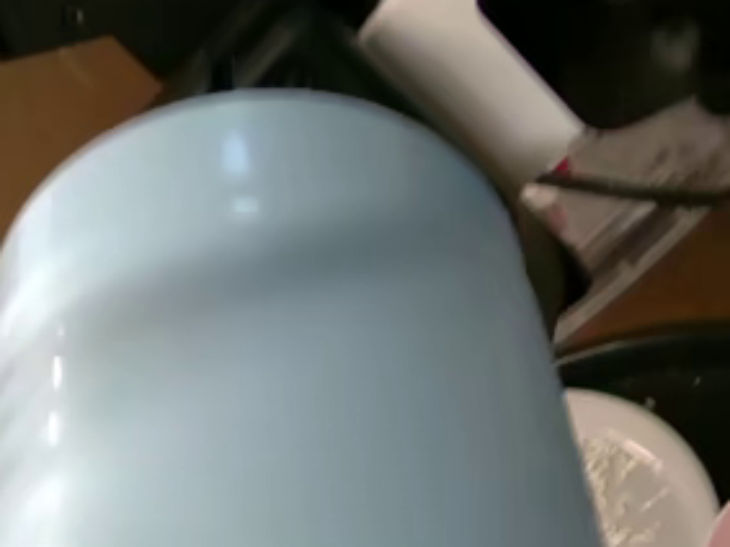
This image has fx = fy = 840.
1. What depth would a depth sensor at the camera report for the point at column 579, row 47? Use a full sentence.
From the look of it, the point at column 579, row 47 is 15.6 centimetres from the camera.
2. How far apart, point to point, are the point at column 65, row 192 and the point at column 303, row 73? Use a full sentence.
The point at column 303, row 73 lies at a distance from the point at column 65, row 192 of about 6.1 centimetres.
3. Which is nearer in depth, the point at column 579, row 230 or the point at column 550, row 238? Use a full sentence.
From the camera's viewpoint, the closer of the point at column 579, row 230 and the point at column 550, row 238 is the point at column 550, row 238.
